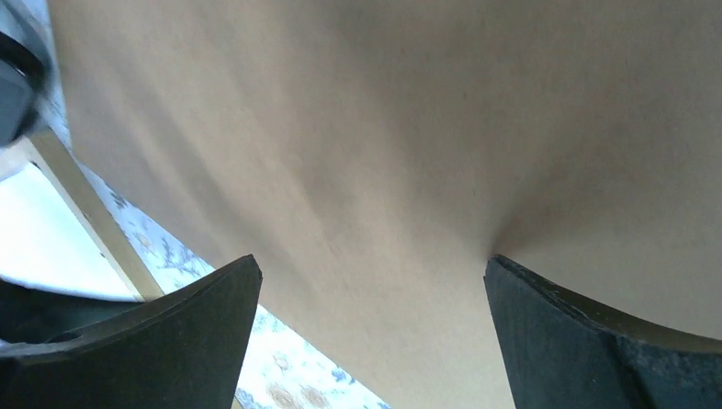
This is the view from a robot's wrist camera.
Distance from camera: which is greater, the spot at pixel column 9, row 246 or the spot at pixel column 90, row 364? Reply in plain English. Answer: Comparing the spot at pixel column 90, row 364 and the spot at pixel column 9, row 246, the more distant object is the spot at pixel column 9, row 246.
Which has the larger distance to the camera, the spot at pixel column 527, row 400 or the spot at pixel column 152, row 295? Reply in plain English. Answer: Of the spot at pixel column 527, row 400 and the spot at pixel column 152, row 295, the one farther from the camera is the spot at pixel column 152, row 295.
